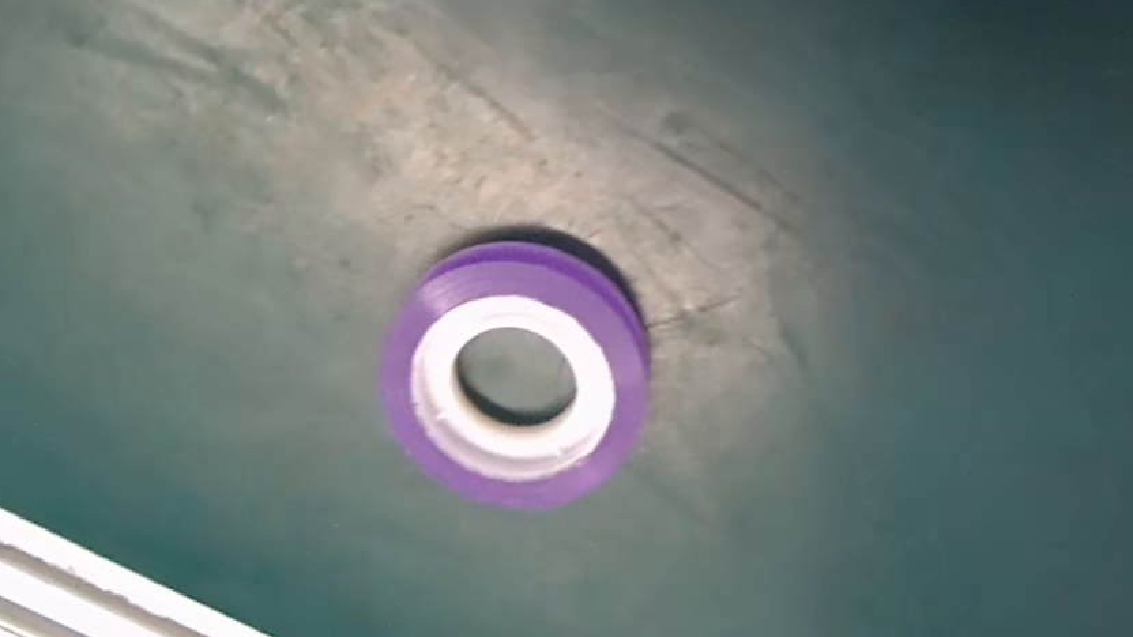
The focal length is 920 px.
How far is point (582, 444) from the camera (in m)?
0.186
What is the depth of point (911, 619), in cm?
20.8
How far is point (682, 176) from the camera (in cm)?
17.1
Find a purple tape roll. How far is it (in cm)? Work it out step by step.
Location: (492, 287)
Edges: (399, 316), (638, 435)
Apparent size = sqrt((638 - 399)^2 + (435 - 316)^2) = 267 px
True size: about 5.2 cm
Distance = focal length * true size / apparent size = 920 * 5.2 / 267 = 17.9 cm
